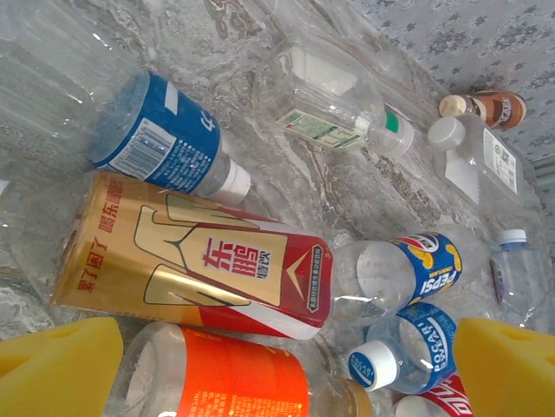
- required lateral move for the Pocari bottle at x=159, y=147: Left.
- forward reach from fingertips to the Pocari bottle at x=159, y=147: 9.2 centimetres.
- the Pocari bottle at x=159, y=147 vertical alignment error from the gripper's centerline, hand camera: 2.8 centimetres up.
